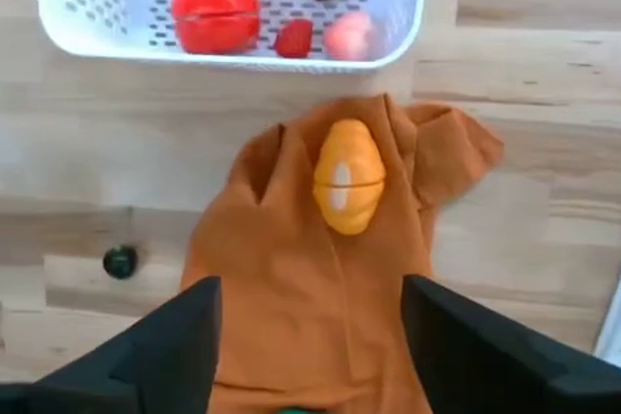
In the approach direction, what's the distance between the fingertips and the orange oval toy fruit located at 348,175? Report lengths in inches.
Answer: 6.2 in
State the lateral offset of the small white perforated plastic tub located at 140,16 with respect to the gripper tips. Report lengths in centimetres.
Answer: 10.5 cm to the left
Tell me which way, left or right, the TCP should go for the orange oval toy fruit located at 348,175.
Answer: right
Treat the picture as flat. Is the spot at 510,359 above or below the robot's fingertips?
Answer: below
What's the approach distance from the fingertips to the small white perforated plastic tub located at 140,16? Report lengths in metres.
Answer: 0.232 m
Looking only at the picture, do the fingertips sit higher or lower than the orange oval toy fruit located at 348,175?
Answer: lower
